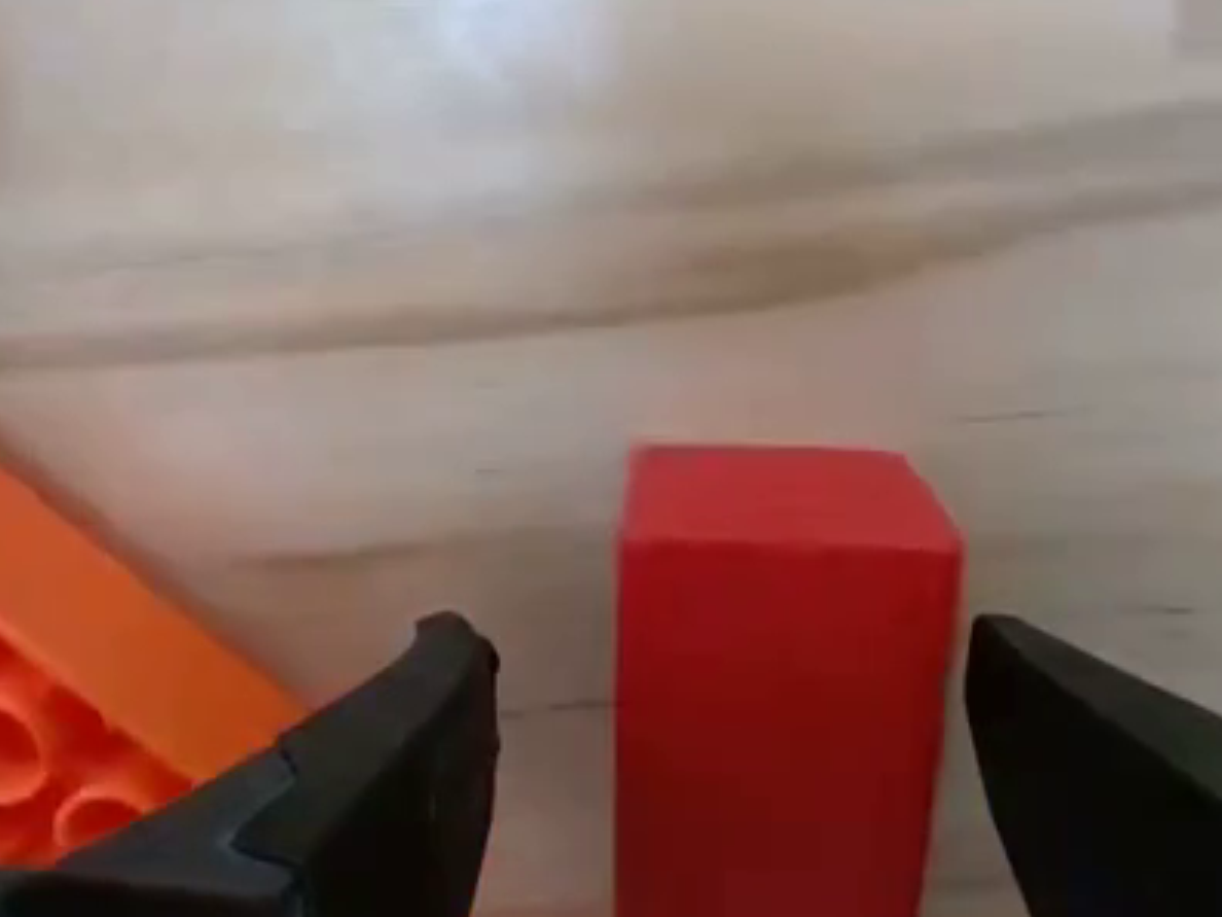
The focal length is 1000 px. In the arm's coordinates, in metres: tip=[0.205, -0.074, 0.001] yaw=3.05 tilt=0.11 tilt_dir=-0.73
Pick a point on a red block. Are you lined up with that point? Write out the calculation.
Red block: pixel (785, 705)
Where the gripper would land: (735, 668)
Error right in the image ≈ 0.004 m
Error up in the image ≈ 0.006 m (as if seen from straight overhead; perspective puts the point's pixel below the landing spot)
Image right, in the arm's axes = (cos(yaw), sin(yaw)) = (cos(3.05), sin(3.05)) = (-0.996, 0.091)
Image up, in the arm's axes = (-sin(yaw), cos(yaw)) = (-0.091, -0.996)
Move = error right × image right + error up × image up = 0.004 × (-0.996, 0.091) + 0.006 × (-0.091, -0.996) = (-0.005, -0.006) m
Goal = tip + move = (0.205, -0.074) + (-0.005, -0.006) = (0.200, -0.080) m
Length of the move = √((-0.005)² + (-0.006)²) = 0.008 m
Lined up (within 0.02 m)? 0.008 < 0.02, so yes
